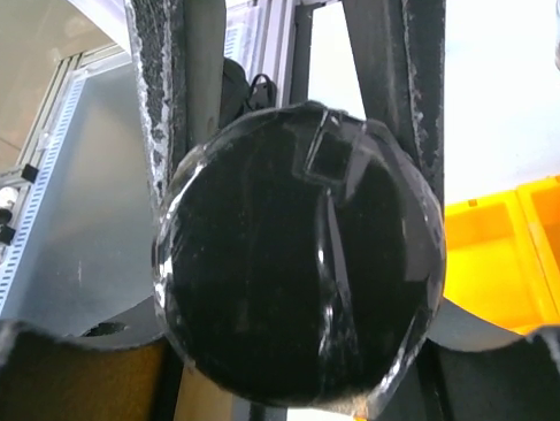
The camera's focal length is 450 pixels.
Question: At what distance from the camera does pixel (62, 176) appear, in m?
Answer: About 0.827 m

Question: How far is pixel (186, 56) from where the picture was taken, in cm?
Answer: About 7.0 cm

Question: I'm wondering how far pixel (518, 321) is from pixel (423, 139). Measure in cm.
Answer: About 38.3 cm

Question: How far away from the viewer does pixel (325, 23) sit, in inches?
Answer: About 27.1 in

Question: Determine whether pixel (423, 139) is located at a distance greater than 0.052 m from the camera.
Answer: Yes

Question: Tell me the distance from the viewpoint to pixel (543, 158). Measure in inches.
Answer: About 17.3 in

